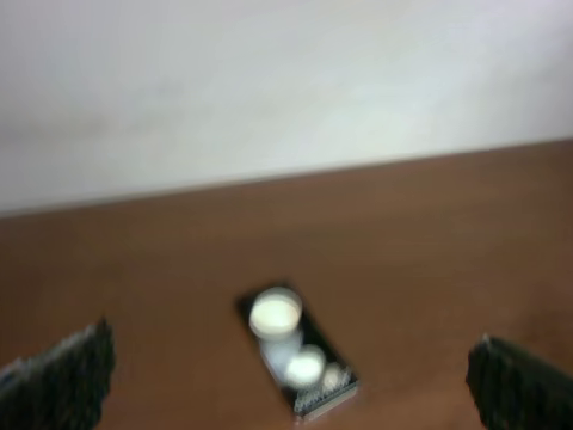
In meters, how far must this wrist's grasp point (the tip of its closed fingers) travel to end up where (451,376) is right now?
0.335

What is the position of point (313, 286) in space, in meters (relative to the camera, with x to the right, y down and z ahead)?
(0.033, 0.085, 0.466)

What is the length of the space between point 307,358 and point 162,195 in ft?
1.243

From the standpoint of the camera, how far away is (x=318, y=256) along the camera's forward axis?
50.9 centimetres

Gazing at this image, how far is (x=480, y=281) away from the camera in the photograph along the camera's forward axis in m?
0.461

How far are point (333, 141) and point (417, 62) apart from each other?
0.185 meters

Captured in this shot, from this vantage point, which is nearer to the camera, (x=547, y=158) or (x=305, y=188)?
(x=305, y=188)

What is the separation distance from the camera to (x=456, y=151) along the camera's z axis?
73.5cm

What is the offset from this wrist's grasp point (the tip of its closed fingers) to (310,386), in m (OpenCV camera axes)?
(0.021, 0.127, 0.266)

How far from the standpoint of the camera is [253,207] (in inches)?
23.69

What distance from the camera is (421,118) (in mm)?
680

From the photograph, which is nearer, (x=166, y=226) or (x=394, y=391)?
(x=394, y=391)

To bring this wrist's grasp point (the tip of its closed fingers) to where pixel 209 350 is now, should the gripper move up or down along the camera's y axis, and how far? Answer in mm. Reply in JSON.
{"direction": "down", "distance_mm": 105}

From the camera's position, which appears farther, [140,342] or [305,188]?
[305,188]

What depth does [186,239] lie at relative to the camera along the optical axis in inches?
21.46

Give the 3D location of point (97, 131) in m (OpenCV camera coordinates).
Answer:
(-0.280, -0.123, 0.583)

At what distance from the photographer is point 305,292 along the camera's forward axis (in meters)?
0.459

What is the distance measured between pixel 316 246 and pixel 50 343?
32.4 centimetres

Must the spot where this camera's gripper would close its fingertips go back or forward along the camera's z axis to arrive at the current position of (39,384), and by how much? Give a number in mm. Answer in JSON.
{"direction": "back", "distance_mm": 24}

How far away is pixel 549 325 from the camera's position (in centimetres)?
40.6

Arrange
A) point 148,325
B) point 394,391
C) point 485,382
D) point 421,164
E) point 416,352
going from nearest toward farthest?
1. point 485,382
2. point 394,391
3. point 416,352
4. point 148,325
5. point 421,164

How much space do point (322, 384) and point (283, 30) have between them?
467 millimetres

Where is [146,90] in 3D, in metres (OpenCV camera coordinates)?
(-0.202, -0.180, 0.564)

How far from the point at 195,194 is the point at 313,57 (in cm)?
28.2

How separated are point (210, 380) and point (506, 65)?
26.58 inches

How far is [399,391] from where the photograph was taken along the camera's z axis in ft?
1.168

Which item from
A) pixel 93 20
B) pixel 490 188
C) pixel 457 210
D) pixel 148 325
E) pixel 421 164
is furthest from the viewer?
pixel 421 164
